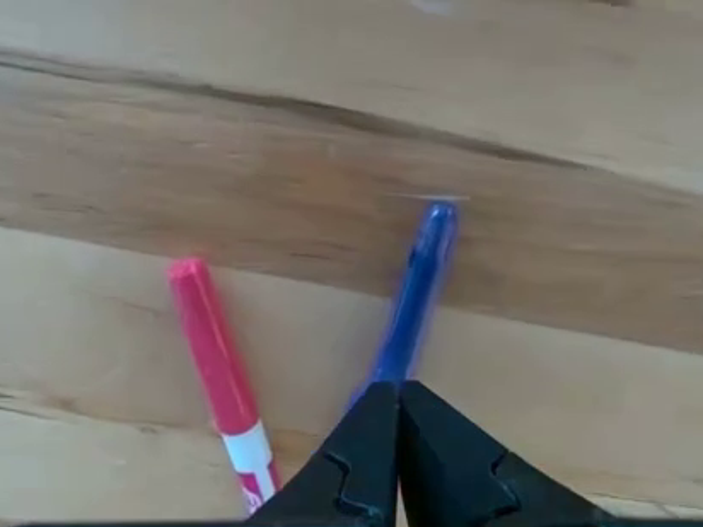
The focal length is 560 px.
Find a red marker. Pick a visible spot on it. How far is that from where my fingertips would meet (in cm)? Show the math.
Where the fingertips would meet: at (402, 401), depth ≈ 10.9 cm
Red marker: at (210, 369), depth ≈ 14.9 cm
Ahead = object depth − fingertip depth = 14.9 − 10.9 = 4.0 cm
Right of the fingertips ≈ -4.8 cm
Down from the fingertips ≈ -0.2 cm
Total distance = √(ahead² + right² + down²) = √(4.0² + (-4.8)² + (-0.2)²) = 6.3 cm
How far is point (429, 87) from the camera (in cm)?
13.4
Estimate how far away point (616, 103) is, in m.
0.140
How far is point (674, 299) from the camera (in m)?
0.160
